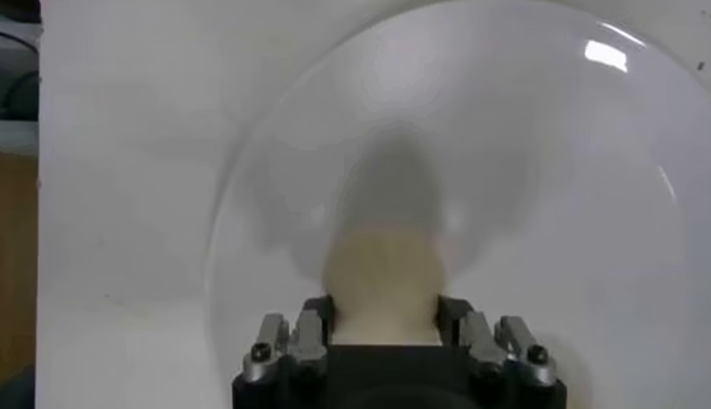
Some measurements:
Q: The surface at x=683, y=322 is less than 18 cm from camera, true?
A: No.
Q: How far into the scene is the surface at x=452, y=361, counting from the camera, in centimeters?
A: 15.7 cm.
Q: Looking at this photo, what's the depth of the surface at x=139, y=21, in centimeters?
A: 24.6 cm.
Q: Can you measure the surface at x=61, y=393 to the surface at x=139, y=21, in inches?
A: 8.7 in.
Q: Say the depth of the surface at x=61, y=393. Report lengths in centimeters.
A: 24.3 cm.
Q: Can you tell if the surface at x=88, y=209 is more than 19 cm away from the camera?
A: Yes.
